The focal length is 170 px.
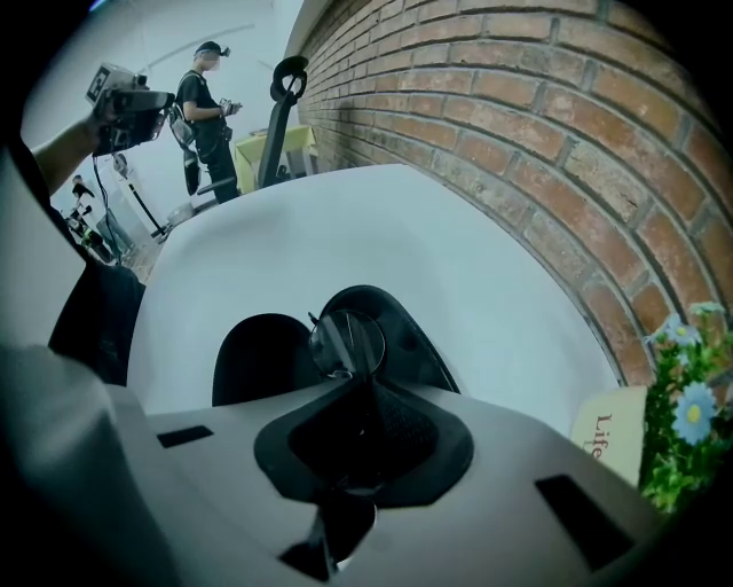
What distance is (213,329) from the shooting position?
5.67 inches

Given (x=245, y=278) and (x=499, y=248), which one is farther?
(x=499, y=248)

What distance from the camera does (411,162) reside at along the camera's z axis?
38.2 cm

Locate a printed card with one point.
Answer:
(606, 435)

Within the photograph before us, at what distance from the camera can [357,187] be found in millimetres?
307

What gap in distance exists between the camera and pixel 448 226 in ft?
0.806

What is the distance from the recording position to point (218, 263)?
0.192m

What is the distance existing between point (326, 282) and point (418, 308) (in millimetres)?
98

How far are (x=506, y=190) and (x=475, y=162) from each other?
0.263ft

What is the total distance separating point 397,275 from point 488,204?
0.242 meters

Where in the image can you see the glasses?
[346,344]

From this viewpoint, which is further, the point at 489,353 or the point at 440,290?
the point at 440,290

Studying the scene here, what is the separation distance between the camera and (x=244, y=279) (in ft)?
0.588

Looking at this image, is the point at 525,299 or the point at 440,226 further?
the point at 440,226

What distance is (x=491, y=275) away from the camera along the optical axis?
7.64 inches

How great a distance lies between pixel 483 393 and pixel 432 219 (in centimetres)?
24.3

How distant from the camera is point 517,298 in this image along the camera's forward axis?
17.6 centimetres

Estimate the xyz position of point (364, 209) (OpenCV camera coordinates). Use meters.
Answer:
(-0.009, -0.137, 0.262)

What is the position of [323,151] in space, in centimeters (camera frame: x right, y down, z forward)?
(-33.3, -101.9, 101.6)
